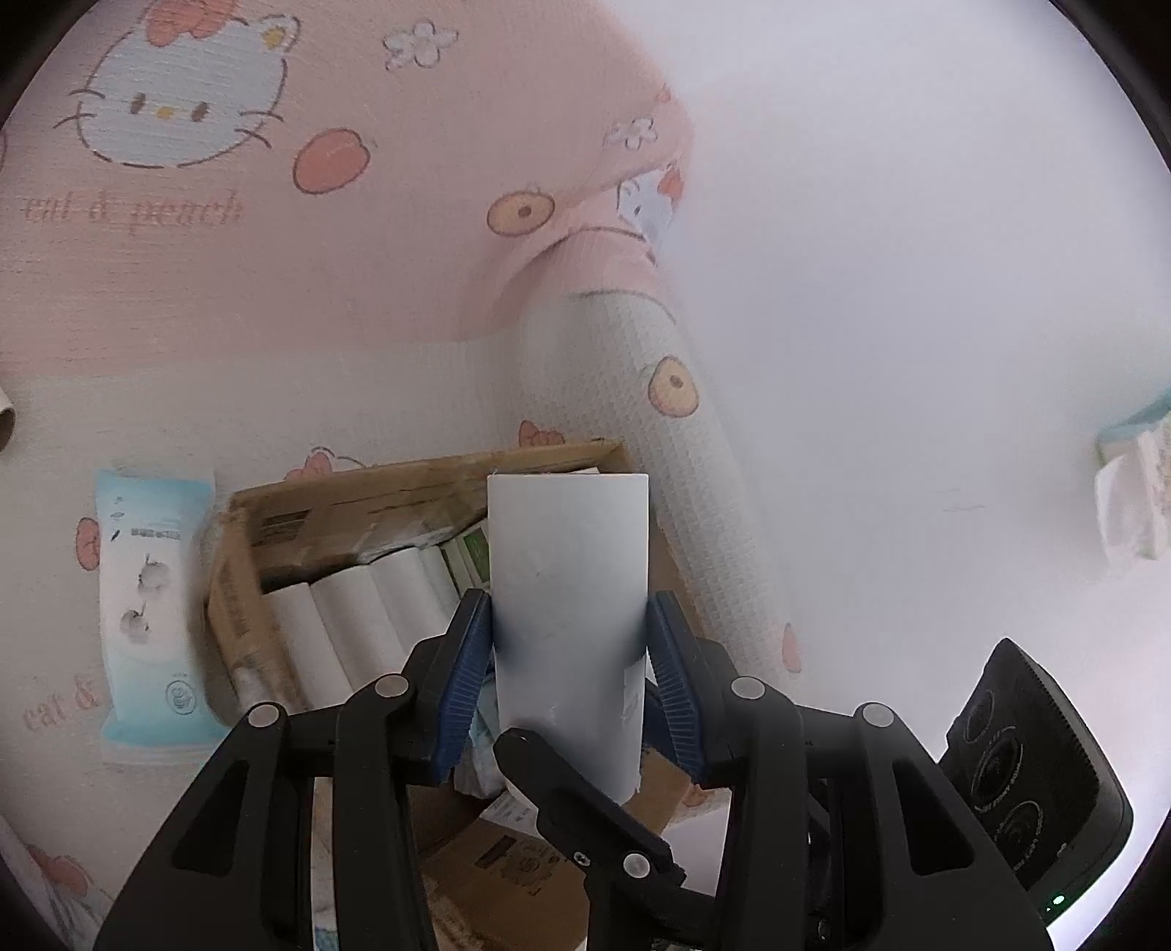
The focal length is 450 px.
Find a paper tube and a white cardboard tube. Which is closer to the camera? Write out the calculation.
Paper tube: at (567, 536), depth ≈ 10.0 cm
White cardboard tube: at (400, 576), depth ≈ 26.7 cm
Compare the depths: 10.0 < 26.7
Closer: paper tube
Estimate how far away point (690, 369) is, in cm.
41.0
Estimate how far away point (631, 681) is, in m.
0.111
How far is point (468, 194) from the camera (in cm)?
37.7
